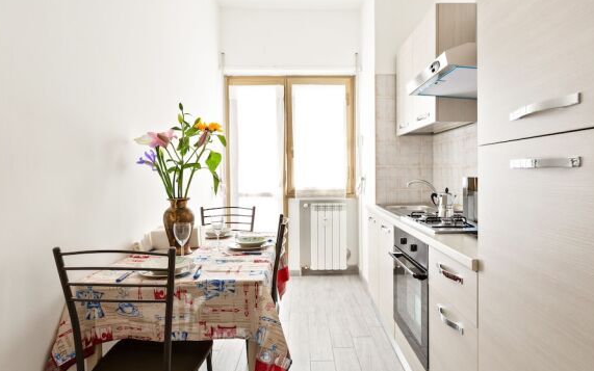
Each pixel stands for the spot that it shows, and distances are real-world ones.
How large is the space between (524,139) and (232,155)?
3.60 m

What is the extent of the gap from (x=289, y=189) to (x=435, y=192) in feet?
6.24

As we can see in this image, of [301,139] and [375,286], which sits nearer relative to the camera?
[375,286]

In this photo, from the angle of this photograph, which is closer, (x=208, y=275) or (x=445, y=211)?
(x=208, y=275)

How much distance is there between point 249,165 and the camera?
4.35 m

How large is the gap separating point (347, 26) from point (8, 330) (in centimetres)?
402

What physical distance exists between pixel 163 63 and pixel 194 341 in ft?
6.15

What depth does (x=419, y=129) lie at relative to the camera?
2.96 metres

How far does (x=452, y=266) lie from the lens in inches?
59.7

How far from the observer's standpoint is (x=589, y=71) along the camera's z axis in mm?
768

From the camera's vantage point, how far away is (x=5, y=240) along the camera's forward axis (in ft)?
3.93

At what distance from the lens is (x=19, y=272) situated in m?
1.26

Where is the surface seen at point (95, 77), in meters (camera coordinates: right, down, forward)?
(-0.92, -0.49, 1.71)

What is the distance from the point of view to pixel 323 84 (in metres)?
4.32

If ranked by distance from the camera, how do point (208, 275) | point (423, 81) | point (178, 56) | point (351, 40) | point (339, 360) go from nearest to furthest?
1. point (208, 275)
2. point (423, 81)
3. point (339, 360)
4. point (178, 56)
5. point (351, 40)

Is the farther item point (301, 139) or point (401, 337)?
point (301, 139)

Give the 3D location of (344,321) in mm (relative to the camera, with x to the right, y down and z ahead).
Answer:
(391, 1106, 3014)

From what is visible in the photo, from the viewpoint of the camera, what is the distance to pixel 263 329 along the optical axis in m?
1.37

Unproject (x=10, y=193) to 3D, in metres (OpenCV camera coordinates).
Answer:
(-0.92, 0.03, 1.22)

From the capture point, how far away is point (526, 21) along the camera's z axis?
38.6 inches

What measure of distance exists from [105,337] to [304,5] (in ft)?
12.3

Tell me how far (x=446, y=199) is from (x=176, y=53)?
223 centimetres

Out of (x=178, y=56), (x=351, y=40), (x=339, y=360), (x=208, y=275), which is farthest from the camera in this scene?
(x=351, y=40)
